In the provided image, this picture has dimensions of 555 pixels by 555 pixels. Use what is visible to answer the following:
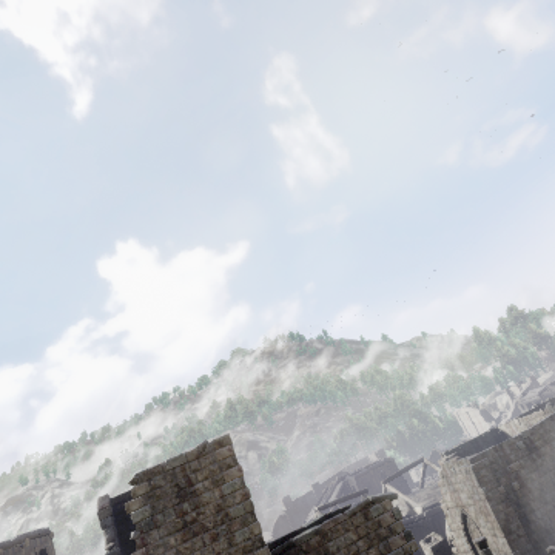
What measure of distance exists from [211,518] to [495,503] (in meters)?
18.0

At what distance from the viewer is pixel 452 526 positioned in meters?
35.4

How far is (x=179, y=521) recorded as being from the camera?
2070cm

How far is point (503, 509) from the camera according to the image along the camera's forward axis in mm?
30616

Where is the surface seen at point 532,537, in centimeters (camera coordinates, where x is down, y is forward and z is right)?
(1405, 3072, 1418)

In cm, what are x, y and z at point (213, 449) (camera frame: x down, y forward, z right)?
(686, 2190, -272)

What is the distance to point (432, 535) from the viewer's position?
39833mm

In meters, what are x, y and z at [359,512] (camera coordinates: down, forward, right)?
(9.66, 23.00, 3.44)

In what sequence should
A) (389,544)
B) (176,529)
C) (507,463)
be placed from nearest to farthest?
(176,529)
(389,544)
(507,463)

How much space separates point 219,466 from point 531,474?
20.8 m

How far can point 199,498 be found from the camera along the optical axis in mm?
21114

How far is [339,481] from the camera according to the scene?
220 ft

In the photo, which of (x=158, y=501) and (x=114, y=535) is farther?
(x=114, y=535)

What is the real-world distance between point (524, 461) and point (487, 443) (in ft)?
35.2

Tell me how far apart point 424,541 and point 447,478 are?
794cm

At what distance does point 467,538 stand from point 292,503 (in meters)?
49.2

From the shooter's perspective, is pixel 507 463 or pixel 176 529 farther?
pixel 507 463

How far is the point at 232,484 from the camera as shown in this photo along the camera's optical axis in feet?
70.3

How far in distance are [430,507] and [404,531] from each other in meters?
28.7

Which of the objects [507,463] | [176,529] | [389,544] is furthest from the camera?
[507,463]

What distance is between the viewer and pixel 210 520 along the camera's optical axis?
20891 mm

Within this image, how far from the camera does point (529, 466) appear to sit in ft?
106
